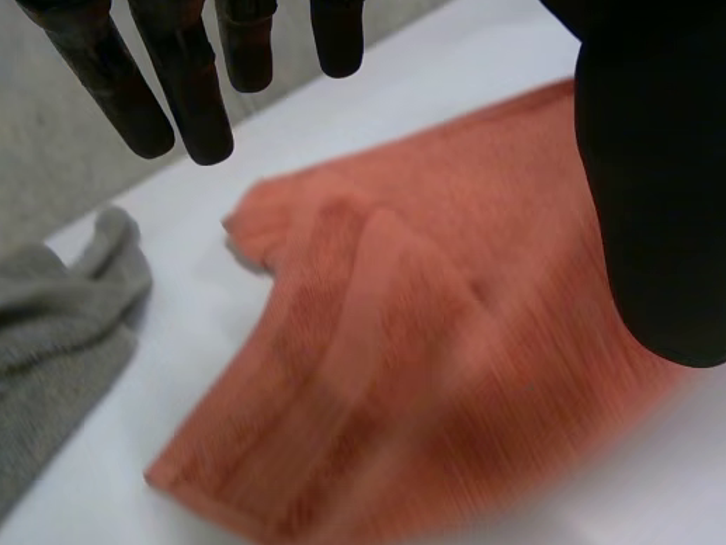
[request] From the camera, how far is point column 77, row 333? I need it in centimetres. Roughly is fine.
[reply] 29cm.
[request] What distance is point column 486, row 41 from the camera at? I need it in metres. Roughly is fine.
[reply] Its depth is about 0.56m.
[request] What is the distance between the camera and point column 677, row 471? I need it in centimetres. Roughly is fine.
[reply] 16cm, roughly.
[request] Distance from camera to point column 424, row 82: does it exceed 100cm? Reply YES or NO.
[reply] NO
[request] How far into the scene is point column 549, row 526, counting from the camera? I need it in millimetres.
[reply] That's 161mm.
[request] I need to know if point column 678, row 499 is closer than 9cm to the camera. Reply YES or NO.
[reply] NO
